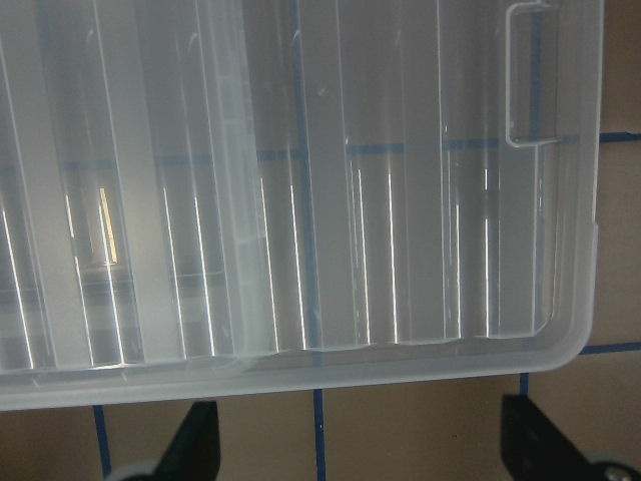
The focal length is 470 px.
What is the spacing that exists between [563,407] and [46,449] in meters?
0.60

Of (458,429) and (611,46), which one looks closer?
(611,46)

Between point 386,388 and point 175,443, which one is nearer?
point 175,443

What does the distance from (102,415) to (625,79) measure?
0.67 metres

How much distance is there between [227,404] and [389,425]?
0.19m

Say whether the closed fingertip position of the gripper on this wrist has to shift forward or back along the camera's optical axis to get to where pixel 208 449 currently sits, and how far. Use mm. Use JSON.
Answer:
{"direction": "back", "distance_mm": 27}

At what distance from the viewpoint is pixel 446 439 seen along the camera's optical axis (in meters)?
0.55

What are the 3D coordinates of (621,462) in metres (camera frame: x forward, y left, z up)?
(0.570, -0.369, -0.274)

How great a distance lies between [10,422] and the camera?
1.697ft

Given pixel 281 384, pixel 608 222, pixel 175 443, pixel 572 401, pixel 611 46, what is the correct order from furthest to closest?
pixel 572 401, pixel 608 222, pixel 611 46, pixel 281 384, pixel 175 443

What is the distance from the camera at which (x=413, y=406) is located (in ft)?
1.77

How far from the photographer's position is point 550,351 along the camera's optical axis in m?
0.32

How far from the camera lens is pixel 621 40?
1.564 ft

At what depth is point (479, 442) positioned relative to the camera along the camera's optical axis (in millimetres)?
554

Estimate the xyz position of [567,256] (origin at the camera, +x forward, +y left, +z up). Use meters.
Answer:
(0.320, -0.168, -0.011)

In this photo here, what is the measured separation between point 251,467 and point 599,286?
45.1cm

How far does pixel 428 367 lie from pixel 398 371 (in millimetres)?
22

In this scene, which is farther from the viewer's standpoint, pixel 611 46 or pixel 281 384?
pixel 611 46

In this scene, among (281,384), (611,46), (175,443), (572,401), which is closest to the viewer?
(175,443)

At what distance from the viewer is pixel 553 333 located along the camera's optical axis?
32.7cm

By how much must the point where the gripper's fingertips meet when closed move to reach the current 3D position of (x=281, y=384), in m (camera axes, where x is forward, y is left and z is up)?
(0.175, 0.041, -0.046)

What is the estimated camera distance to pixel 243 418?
531 millimetres

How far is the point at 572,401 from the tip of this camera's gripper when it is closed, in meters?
0.50

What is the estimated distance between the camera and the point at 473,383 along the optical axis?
0.54m

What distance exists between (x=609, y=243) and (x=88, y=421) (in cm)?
61.7

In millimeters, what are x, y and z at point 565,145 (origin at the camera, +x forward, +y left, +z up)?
(317, -165, 65)

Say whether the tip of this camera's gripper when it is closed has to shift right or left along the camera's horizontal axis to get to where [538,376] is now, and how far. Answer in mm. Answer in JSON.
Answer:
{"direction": "right", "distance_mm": 240}
